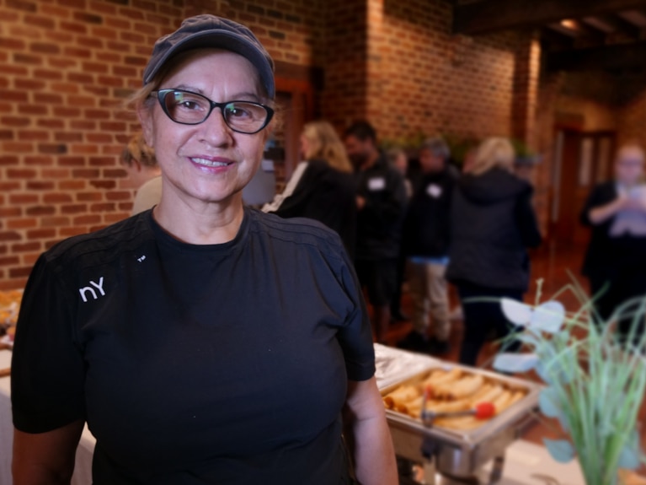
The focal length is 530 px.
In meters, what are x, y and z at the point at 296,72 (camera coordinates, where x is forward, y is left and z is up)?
(1.33, 0.07, 0.43)

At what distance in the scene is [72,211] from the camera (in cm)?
140

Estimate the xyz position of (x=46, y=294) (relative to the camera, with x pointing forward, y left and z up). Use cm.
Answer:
(73, 38, -7)

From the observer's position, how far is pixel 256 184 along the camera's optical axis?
1164 mm

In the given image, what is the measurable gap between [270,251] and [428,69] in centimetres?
116

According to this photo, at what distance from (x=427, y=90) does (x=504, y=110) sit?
365mm

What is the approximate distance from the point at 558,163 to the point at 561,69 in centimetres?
30

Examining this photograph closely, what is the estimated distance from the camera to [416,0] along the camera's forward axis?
1271 mm

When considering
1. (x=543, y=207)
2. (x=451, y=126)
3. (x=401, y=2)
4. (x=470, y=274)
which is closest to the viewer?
(x=543, y=207)

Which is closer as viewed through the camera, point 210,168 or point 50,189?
point 210,168

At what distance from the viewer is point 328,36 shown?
151 centimetres

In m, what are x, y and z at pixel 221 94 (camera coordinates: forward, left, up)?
(0.77, 0.15, 0.21)

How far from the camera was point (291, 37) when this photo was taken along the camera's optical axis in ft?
4.34

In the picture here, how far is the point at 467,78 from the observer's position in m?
1.59

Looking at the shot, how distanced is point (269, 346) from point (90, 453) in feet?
1.82

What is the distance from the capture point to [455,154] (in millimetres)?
4140

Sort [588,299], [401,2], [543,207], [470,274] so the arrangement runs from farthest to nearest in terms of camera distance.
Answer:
[470,274]
[401,2]
[543,207]
[588,299]

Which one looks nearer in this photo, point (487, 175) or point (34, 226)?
point (34, 226)

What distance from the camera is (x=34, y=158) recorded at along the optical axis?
1571 mm

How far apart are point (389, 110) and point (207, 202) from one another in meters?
2.25

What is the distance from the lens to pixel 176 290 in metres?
0.77

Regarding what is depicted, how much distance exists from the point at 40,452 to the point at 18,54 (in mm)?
1200

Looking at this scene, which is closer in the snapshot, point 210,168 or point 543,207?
point 210,168
